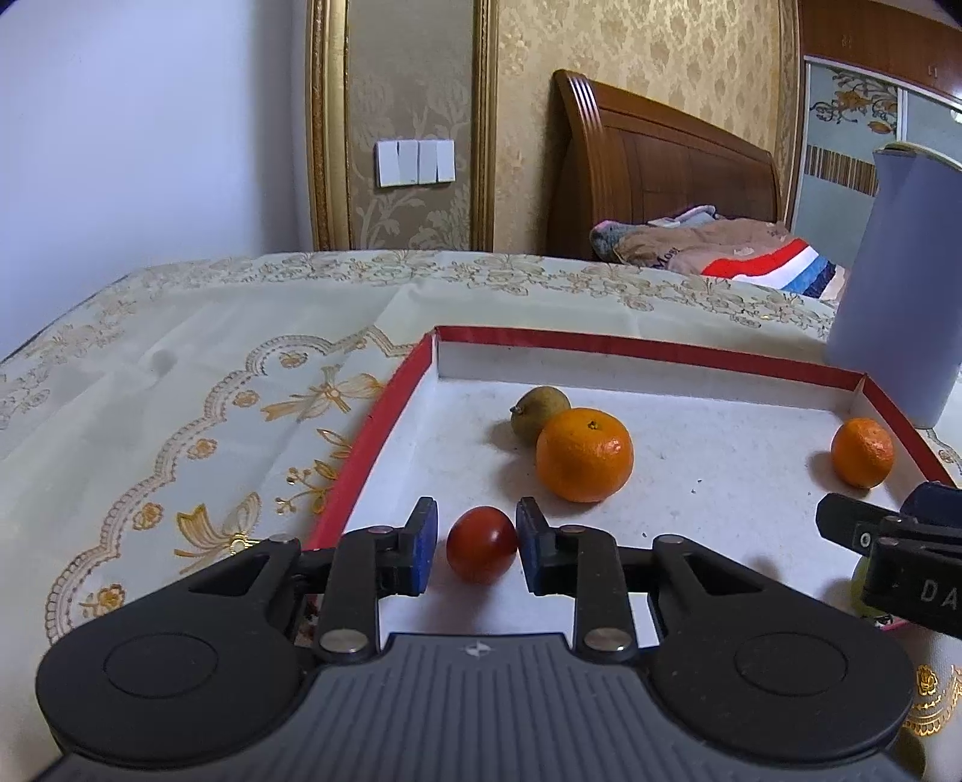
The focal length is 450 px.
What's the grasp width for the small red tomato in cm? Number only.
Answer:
2.6
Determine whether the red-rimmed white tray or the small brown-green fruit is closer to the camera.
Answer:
red-rimmed white tray
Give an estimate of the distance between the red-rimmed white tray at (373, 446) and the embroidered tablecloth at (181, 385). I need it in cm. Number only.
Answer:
19.0
